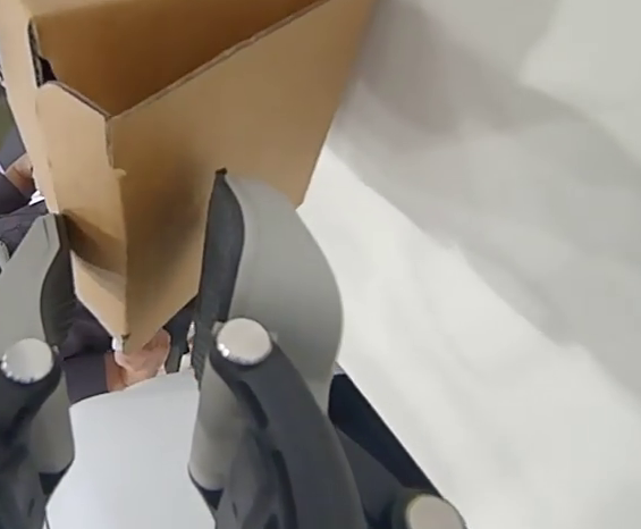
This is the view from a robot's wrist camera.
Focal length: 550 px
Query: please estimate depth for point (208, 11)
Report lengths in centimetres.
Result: 10.3 cm
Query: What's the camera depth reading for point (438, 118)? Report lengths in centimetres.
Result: 14.4 cm
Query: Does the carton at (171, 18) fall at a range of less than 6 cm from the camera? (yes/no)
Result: no
